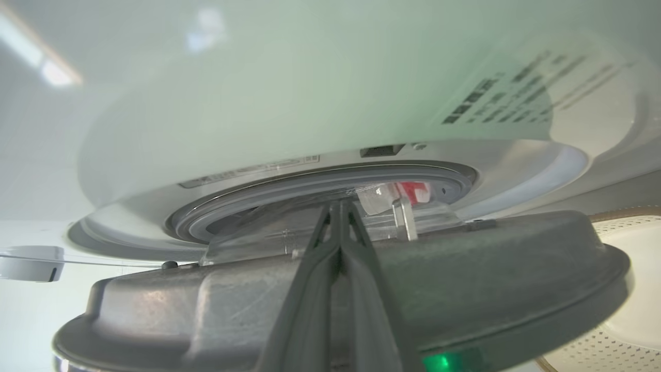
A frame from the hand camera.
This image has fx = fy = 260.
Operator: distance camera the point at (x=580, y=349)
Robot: around 38.6 centimetres
